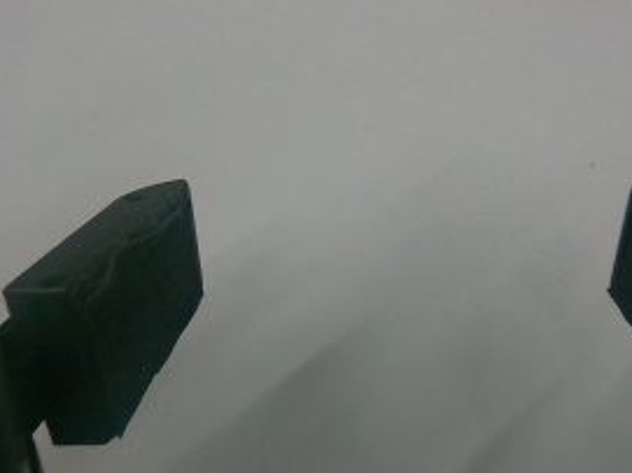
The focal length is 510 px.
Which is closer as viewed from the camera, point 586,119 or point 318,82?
point 586,119

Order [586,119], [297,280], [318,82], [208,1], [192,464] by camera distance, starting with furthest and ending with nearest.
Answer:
[208,1] → [318,82] → [586,119] → [297,280] → [192,464]

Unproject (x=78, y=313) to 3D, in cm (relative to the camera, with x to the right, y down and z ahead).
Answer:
(-3.0, 1.0, 6.8)

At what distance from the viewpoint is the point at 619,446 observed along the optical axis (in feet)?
0.34

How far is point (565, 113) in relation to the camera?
0.16 m

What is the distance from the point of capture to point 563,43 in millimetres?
184

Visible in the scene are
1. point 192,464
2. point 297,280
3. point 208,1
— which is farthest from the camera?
point 208,1

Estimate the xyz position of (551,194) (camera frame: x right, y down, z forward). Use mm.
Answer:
(70, -13, 144)

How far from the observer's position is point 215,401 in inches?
4.80

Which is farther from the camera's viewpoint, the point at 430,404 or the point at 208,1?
the point at 208,1

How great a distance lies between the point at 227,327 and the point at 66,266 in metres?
0.07

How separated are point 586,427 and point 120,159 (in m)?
0.16

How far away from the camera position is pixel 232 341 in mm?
130

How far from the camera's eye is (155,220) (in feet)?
0.28

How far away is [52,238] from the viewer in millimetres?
157

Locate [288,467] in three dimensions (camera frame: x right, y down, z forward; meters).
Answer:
(-0.006, 0.050, 0.111)

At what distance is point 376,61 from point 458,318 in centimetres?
10.9

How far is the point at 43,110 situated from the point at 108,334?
0.498ft

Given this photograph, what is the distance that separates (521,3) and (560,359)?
157 millimetres

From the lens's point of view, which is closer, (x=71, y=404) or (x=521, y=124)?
(x=71, y=404)

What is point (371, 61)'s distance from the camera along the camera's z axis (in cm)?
19.0

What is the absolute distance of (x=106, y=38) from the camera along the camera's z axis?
21.8cm

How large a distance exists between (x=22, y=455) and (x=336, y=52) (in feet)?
0.57
